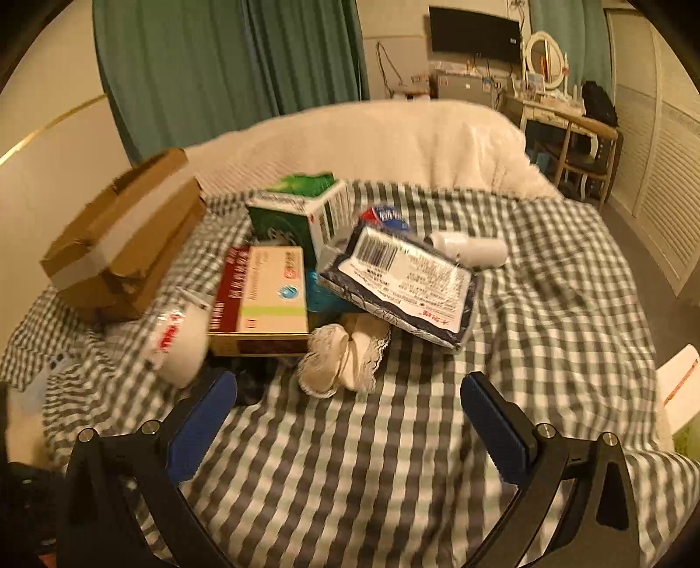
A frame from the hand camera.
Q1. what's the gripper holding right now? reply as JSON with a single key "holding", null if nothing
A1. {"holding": null}

Q2. which is nearer, the spot at [323, 426] or the spot at [325, 487]
A2. The spot at [325, 487]

Q3. The red carton at [262, 301] is how far from the camera?
A3. 19.6 centimetres

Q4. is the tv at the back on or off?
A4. off, screen is dark

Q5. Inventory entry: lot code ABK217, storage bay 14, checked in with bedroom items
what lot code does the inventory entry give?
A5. The lot code is ABK217.

Q6. Depth estimate for the spot at [179, 213], please.
A6. 36.7 centimetres

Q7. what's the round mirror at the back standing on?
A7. the dressing table

